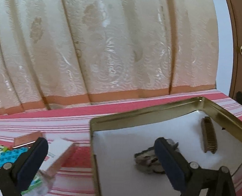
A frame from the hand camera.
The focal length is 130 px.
What distance separates the gold-rimmed tin tray @ 167,105 from the camera (inches)? Number only.
10.8

Depth reading at the striped pink cloth @ 71,176 (inches)? Number only.
6.4

What depth does the camera see the smaller copper box @ 27,138 at (inches)? Number only.
8.5

Depth of the blue studded brick @ 7,156 from the viewer (inches)? Number only.
5.3

From where this photo was taken, how far away is point 14,123 (inches)? Number only.
11.7

is the camera less than 18 inches away from point 72,60
yep

How much further from the lens than point 143,136 is point 42,76 (inches)? Number only.
4.2

Tell me the distance between the camera and point 84,162. Give it in inches. Number only.
7.5

